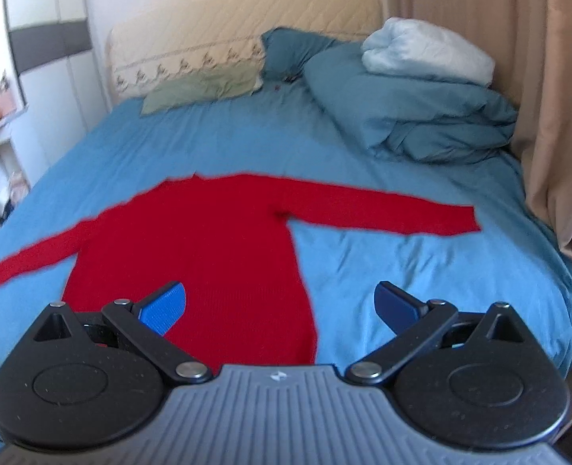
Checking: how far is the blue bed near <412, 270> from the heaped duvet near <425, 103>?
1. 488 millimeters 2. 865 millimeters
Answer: 1.
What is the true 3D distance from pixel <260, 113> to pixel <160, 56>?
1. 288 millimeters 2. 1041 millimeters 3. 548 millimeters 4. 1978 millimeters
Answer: 2.
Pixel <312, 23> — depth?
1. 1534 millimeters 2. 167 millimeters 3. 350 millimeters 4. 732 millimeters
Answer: 1.
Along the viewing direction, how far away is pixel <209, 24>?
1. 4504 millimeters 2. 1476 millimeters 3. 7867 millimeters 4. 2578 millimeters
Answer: 2.
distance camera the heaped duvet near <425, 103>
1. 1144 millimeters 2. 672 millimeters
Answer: 2.
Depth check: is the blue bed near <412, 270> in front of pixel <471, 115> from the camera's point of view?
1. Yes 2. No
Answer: 1.
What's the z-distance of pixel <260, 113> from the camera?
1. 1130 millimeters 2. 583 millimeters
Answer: 1.
